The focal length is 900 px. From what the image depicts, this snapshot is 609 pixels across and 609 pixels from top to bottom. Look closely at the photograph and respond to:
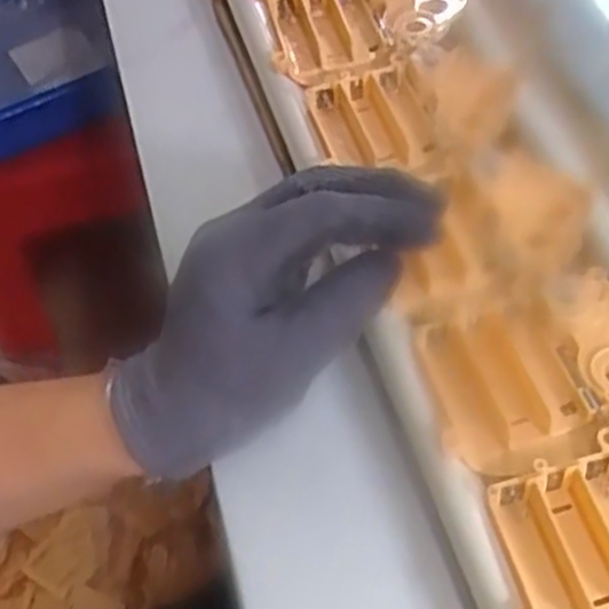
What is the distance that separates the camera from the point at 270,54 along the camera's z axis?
1.496 feet

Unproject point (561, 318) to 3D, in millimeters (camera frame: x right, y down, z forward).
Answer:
(102, 6, 351)

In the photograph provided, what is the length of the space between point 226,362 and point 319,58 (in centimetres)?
19.9

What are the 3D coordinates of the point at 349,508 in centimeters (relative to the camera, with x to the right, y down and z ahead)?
(1.7, 7.8, 34.0)

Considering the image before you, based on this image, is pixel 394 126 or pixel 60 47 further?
pixel 60 47

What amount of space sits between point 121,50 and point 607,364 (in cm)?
32.3

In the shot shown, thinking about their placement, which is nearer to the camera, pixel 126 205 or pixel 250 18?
pixel 250 18

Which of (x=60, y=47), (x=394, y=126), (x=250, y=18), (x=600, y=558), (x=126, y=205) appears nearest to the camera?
(x=600, y=558)

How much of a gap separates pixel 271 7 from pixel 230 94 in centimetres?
5.2

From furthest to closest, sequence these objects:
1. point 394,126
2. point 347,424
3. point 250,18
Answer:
point 250,18
point 394,126
point 347,424

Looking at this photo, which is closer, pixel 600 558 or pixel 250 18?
pixel 600 558

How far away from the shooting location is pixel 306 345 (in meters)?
0.315

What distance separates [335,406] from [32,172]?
62.6 centimetres

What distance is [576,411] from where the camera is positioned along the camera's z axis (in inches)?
13.12

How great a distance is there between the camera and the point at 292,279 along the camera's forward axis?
1.048 ft

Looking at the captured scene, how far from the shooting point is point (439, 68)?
0.430 m

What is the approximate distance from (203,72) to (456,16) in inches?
5.47

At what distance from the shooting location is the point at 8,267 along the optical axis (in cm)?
95.8

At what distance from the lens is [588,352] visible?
0.344 meters

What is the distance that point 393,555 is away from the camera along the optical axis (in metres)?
0.330

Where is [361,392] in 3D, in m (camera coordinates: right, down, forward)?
(0.022, 0.034, 0.350)

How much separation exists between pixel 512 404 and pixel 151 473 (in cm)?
14.1

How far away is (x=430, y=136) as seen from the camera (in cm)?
42.3
